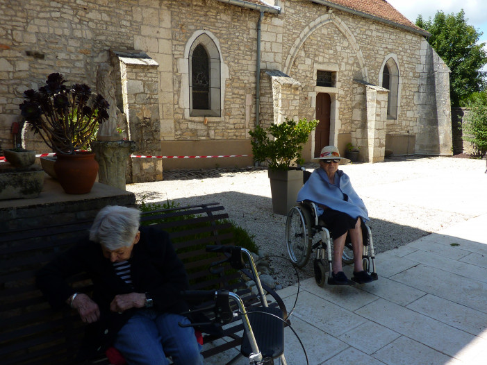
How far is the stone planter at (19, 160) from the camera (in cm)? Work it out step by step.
Edges: (4, 156), (35, 157)
True size ≈ 27.7 cm
Size in the image = √((35 - 4)² + (157 - 156)²) = 31 px
Focal length ≈ 390 px
Distance from the camera = focal length · true size / size in the image = 390 · 27.7 / 31 = 348.5 cm
